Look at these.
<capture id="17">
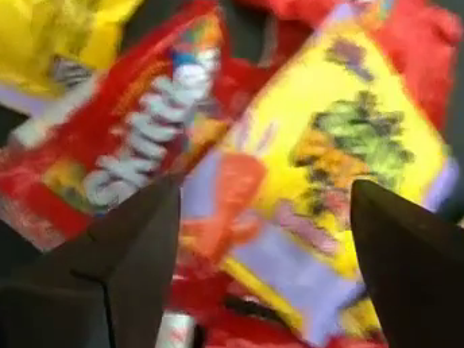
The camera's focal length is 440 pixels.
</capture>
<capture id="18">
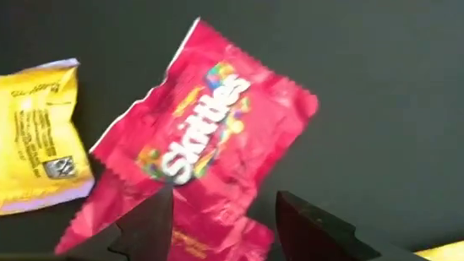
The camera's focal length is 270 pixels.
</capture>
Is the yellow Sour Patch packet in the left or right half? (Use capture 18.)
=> Left.
